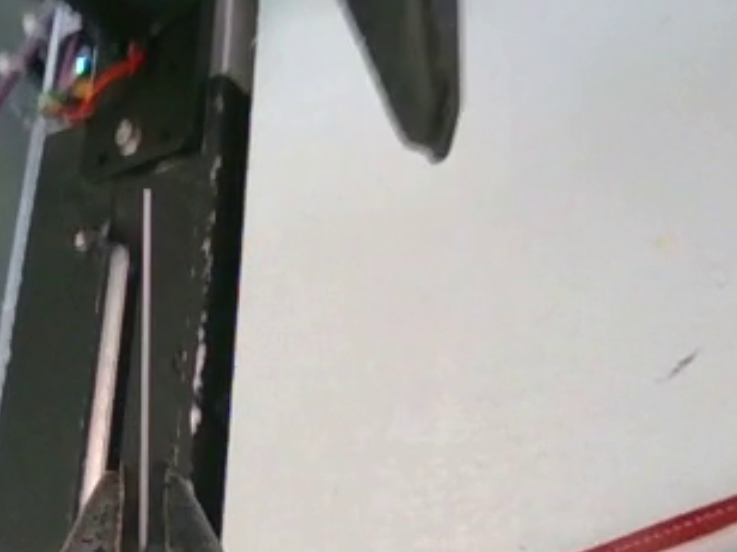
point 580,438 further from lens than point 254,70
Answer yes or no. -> no
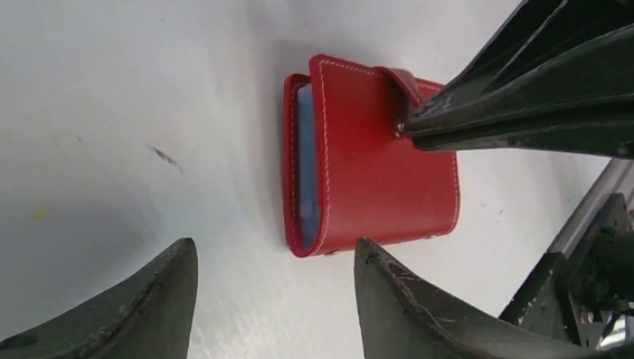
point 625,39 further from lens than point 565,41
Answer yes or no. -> no
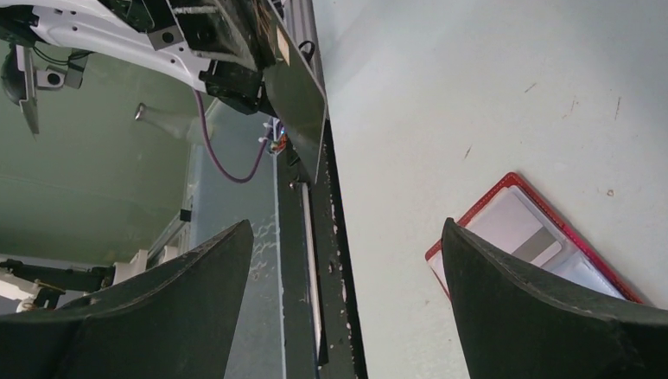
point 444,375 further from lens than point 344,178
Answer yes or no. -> no
